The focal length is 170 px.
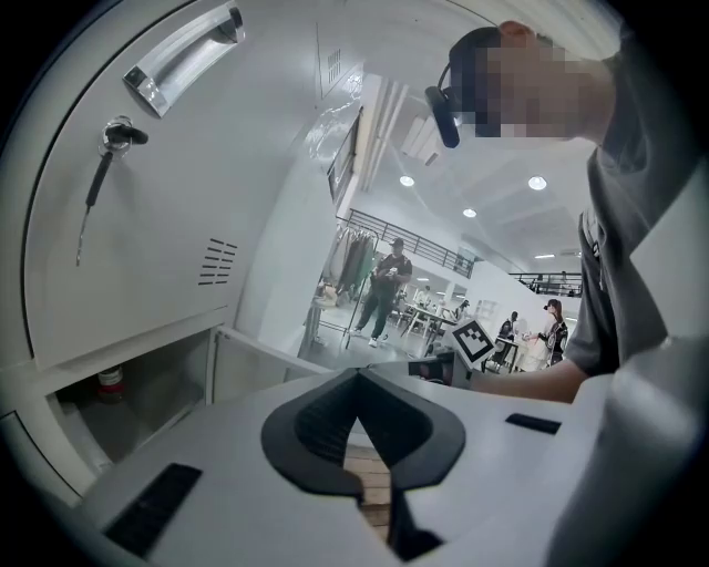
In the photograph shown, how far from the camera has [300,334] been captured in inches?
28.59

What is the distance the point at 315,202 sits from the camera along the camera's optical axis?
0.37 m

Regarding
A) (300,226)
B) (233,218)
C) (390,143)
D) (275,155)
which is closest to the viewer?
(233,218)

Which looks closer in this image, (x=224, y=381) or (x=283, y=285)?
(x=224, y=381)

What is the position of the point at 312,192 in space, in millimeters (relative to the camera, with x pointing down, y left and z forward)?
(-202, 87, 332)

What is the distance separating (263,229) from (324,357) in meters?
1.65

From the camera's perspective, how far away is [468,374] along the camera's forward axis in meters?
0.18

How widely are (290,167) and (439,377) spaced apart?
0.44 metres

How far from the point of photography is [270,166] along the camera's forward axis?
8.52 inches

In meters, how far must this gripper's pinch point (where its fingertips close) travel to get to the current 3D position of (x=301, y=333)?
0.69

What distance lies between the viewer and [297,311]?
1.974 ft

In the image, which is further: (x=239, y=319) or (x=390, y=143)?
(x=390, y=143)

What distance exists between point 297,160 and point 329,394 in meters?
0.39

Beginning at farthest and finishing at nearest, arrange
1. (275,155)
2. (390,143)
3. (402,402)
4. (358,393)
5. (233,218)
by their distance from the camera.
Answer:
(390,143) → (275,155) → (233,218) → (358,393) → (402,402)

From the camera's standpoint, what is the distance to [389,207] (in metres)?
4.84

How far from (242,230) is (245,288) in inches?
4.61

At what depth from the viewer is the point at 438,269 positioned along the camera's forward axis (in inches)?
181.84

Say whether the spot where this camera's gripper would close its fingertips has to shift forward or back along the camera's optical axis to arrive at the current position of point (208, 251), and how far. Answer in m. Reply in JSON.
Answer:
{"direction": "forward", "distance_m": 0.053}

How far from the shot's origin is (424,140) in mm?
3226

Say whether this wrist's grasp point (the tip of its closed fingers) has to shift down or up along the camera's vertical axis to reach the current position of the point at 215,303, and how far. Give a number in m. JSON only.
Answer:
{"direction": "up", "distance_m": 0.025}

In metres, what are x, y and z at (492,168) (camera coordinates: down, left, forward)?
(-2.894, -3.478, 2.929)

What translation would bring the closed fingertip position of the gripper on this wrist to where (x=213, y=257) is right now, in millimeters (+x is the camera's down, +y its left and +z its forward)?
(-88, 185, 65)

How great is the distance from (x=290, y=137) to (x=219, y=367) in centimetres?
41.9

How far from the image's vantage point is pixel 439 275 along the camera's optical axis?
4591 millimetres

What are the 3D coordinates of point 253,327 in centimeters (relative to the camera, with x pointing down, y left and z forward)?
(8.6, 20.1, 30.3)

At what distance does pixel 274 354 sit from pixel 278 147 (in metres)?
0.33

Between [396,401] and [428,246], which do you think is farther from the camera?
[428,246]
